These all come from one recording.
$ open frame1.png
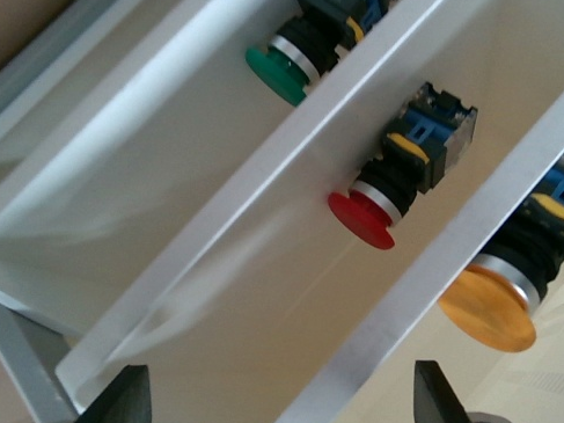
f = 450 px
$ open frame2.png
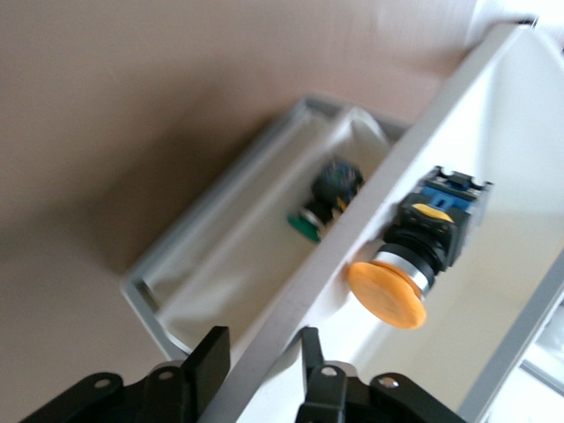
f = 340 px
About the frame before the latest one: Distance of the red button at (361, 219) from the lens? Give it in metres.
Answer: The range from the camera to the red button at (361, 219) is 0.195m.
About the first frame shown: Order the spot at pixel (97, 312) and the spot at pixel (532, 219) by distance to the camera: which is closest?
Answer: Of the two, the spot at pixel (97, 312) and the spot at pixel (532, 219), the one nearest the camera is the spot at pixel (532, 219).
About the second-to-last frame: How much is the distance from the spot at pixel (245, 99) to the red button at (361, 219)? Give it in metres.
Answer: distance from the spot at pixel (245, 99) to the red button at (361, 219) is roughly 0.083m
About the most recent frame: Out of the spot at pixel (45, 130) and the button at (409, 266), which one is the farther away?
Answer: Of the spot at pixel (45, 130) and the button at (409, 266), the camera is farther from the spot at pixel (45, 130).
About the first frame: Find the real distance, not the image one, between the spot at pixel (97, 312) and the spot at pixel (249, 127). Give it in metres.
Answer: Measured point to point, the spot at pixel (97, 312) and the spot at pixel (249, 127) are 0.114m apart.
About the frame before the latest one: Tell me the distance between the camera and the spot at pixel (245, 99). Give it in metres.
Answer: The z-distance from the camera to the spot at pixel (245, 99) is 0.221m.
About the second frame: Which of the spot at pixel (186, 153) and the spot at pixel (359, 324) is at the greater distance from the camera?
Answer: Between the spot at pixel (359, 324) and the spot at pixel (186, 153), the one that lies farther from the camera is the spot at pixel (186, 153).
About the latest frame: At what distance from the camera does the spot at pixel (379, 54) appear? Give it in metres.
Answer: The z-distance from the camera to the spot at pixel (379, 54) is 0.436m.
